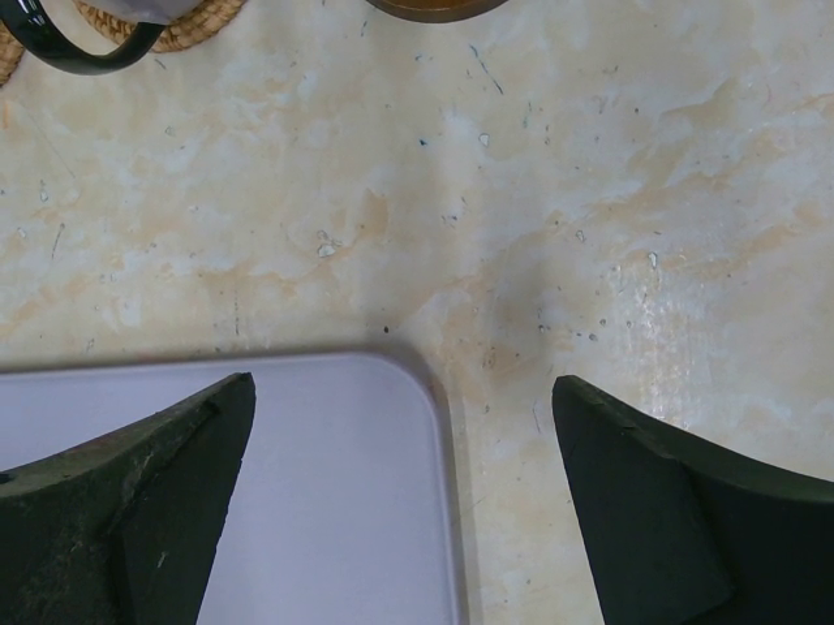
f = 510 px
- How far must the fingertips go to be at the woven coaster seen at [206, 20], in mm? Tell me briefly.
- Straight-line range from the fingertips to the woven coaster seen at [206, 20]: 192 mm.
